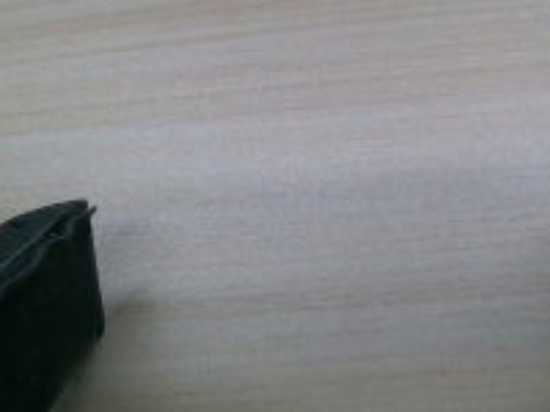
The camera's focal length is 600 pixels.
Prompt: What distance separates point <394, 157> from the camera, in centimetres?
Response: 11.2

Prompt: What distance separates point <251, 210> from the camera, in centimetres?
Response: 10.9

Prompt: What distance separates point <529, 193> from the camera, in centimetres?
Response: 10.7

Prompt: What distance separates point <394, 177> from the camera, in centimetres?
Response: 11.0

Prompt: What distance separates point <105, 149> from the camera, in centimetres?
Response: 11.7

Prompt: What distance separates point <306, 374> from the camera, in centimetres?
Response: 9.5

